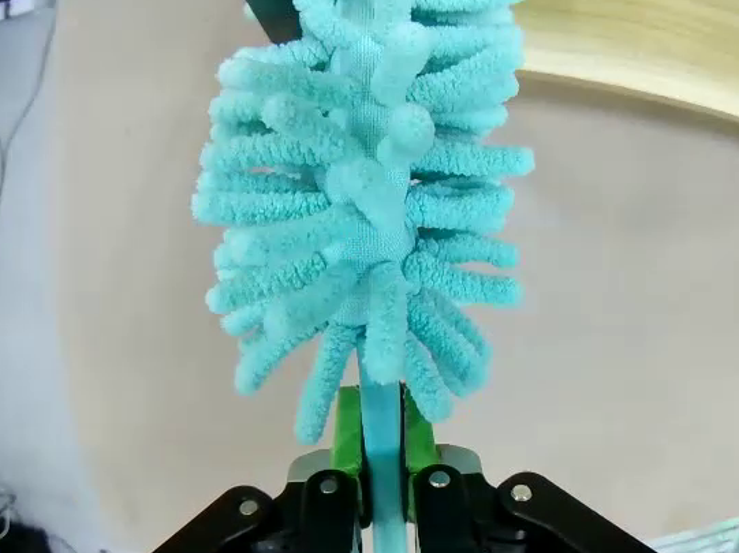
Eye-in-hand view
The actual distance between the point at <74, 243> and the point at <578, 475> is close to 46.9 centimeters.
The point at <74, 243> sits 33.8 centimeters from the camera.
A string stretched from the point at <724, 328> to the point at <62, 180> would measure 57.6 centimeters.
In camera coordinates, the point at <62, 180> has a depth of 32.7 centimeters.
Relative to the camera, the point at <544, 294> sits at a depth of 35.8 centimeters.
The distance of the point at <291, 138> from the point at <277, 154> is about 0.5 centimeters.
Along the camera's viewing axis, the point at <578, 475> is 39.6 centimeters out.
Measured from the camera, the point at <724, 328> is 37.1 centimeters away.
